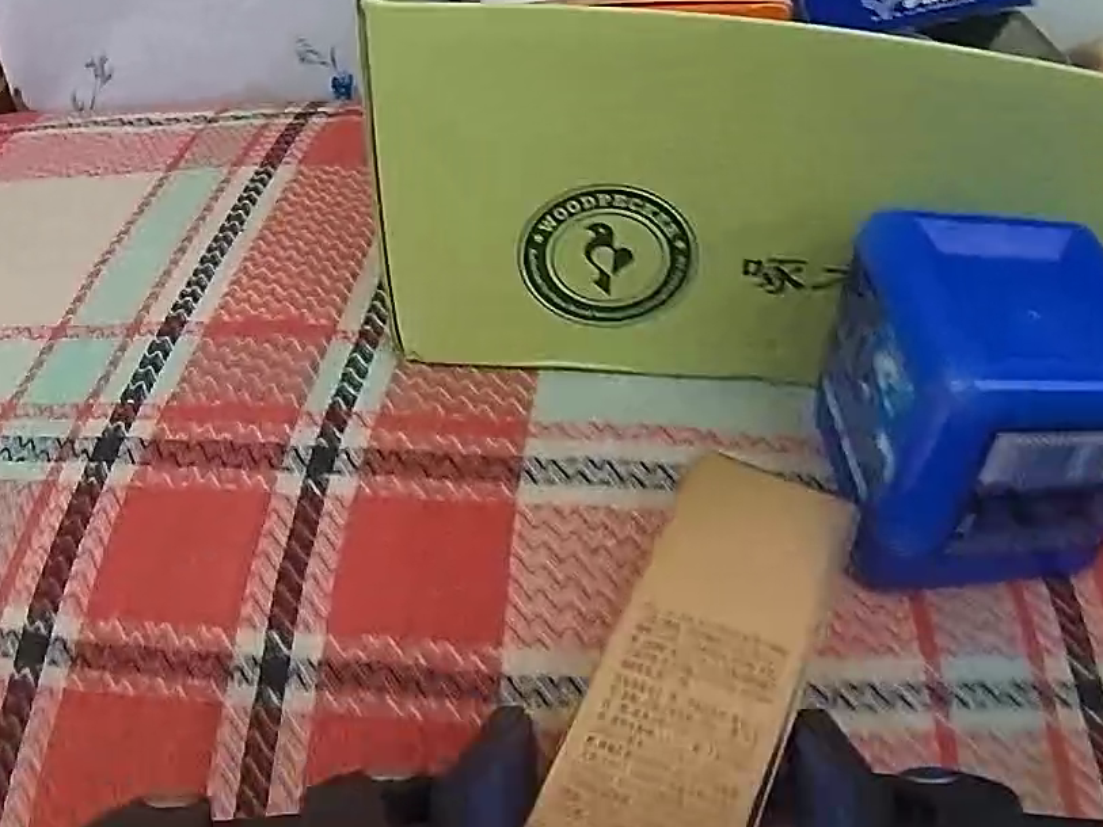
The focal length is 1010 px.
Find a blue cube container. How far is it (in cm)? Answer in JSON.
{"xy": [1003, 393], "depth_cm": 15.8}
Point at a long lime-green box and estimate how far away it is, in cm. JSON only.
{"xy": [604, 185], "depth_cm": 19.0}
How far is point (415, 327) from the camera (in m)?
0.218
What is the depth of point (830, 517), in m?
0.170
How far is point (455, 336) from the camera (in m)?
0.220
